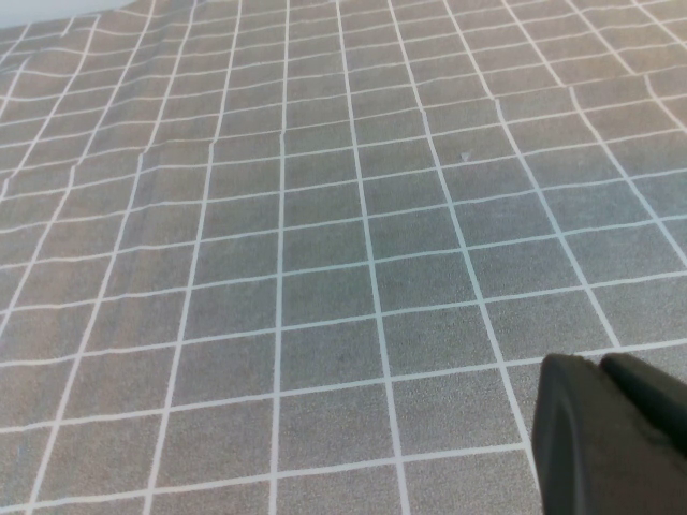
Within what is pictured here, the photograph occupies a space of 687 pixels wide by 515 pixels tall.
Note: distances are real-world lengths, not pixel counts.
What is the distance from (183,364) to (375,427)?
0.332 ft

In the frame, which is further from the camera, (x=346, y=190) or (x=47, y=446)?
(x=346, y=190)

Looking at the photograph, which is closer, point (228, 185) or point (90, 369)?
point (90, 369)

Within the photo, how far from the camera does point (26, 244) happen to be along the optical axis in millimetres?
410

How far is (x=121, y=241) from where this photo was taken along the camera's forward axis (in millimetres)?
394

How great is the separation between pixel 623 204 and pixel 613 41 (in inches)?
7.85

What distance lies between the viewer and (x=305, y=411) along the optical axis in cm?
27.7

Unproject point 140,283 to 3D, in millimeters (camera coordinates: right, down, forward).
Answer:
(-110, 10, 360)

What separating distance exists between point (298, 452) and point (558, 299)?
138 mm

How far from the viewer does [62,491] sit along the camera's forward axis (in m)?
0.268

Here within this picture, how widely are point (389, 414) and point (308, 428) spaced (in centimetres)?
3.4

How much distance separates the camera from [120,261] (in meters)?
0.379

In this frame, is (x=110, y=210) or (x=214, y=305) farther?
(x=110, y=210)

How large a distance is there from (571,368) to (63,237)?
0.371 meters

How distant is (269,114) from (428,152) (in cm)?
13.9

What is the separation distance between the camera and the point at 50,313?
1.164 feet

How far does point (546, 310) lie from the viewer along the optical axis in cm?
29.7

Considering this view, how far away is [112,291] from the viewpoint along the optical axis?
360mm

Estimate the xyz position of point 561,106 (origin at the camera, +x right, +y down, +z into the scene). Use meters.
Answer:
(0.145, -0.104, 0.427)

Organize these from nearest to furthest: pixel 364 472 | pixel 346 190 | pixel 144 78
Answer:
pixel 364 472, pixel 346 190, pixel 144 78

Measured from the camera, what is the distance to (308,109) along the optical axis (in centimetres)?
48.3

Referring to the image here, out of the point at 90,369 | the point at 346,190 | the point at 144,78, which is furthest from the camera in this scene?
the point at 144,78

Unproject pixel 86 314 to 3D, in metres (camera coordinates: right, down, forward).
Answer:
(-0.135, 0.026, 0.349)
